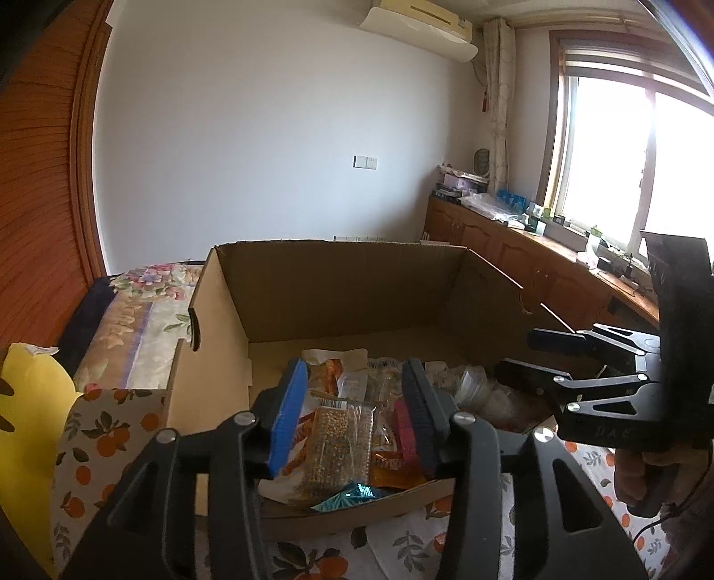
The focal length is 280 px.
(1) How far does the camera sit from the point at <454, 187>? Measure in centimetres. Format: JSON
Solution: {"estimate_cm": 181.9}
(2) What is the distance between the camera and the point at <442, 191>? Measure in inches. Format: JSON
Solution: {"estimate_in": 75.8}
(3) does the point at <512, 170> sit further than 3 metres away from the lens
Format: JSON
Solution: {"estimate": false}
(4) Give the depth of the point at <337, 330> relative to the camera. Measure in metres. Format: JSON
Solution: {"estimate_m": 0.339}
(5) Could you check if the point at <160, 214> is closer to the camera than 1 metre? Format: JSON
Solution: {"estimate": false}
